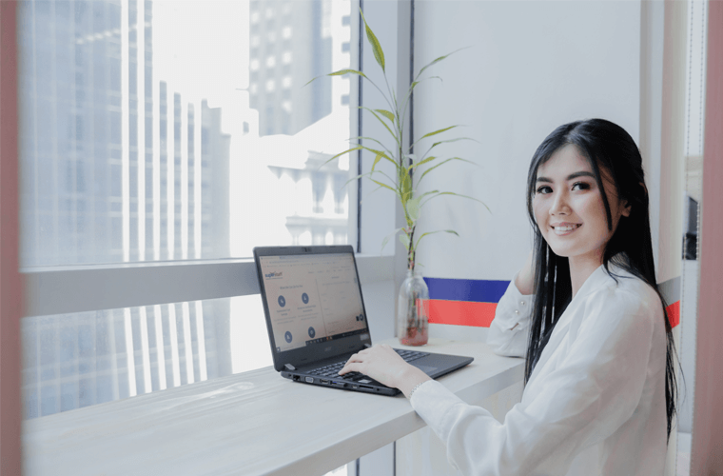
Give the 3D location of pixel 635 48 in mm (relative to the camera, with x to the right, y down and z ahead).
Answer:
(788, -547, 1581)

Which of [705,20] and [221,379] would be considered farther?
[705,20]

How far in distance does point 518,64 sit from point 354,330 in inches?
39.1

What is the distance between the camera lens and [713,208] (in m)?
1.53

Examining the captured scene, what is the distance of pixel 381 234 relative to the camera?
1.90 metres

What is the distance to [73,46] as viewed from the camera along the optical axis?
3.74ft

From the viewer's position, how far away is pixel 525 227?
1733 millimetres

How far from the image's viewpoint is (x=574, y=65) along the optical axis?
1.67 meters

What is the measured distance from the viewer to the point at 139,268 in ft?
3.49

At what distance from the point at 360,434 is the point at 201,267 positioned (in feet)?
1.81

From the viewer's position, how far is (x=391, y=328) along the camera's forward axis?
185 cm

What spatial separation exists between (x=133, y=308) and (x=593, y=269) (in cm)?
104

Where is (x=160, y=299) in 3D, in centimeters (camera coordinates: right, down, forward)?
(-41, 12, 111)

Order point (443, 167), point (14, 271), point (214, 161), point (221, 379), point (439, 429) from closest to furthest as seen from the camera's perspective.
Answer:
point (14, 271), point (439, 429), point (221, 379), point (214, 161), point (443, 167)

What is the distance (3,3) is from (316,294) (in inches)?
43.7

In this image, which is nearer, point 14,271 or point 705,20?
point 14,271

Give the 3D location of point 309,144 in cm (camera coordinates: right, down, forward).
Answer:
(-17, -31, 179)

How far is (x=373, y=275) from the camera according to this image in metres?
1.76

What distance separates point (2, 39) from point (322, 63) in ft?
5.25

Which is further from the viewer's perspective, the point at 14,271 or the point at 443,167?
the point at 443,167

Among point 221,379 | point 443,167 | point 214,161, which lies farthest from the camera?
point 443,167

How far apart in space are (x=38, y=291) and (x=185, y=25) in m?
0.79

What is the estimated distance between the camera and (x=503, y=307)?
157 centimetres
